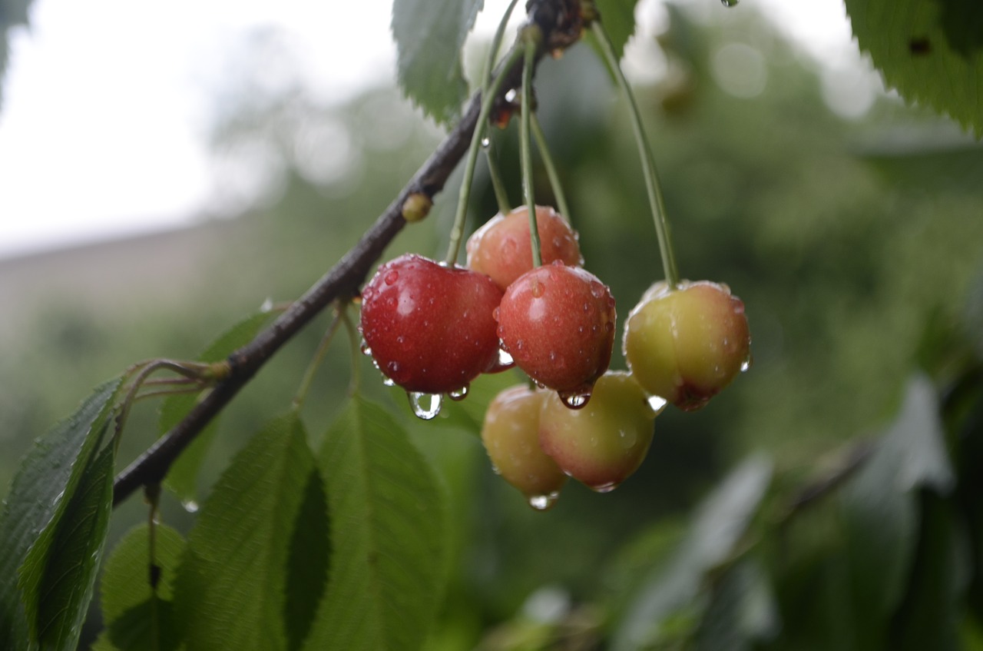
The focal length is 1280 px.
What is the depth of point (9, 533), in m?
0.188
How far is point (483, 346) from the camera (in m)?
0.185
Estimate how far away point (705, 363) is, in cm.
18.5
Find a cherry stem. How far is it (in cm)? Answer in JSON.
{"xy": [646, 159], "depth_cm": 20.0}
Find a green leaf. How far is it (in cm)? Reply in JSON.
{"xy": [186, 402], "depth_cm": 21.6}
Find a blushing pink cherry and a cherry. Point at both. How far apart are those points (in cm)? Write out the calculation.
Blushing pink cherry: pixel (516, 246), depth ≈ 19.4 cm
Cherry: pixel (430, 323), depth ≈ 18.1 cm
Difference across the image ≈ 1.7 cm
Depth difference = 19.4 − 18.1 = 1.3 cm
Total distance = √(difference across the image² + depth difference²) = √(1.7² + 1.3²) = 2.1 cm
